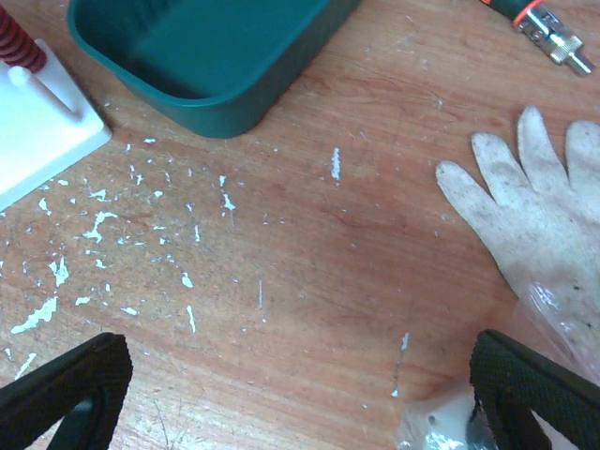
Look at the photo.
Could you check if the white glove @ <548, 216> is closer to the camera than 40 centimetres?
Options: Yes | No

Yes

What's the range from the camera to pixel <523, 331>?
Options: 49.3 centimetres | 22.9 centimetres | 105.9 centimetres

22.9 centimetres

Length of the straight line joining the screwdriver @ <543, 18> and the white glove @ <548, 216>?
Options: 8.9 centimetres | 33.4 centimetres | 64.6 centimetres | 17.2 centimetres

17.2 centimetres

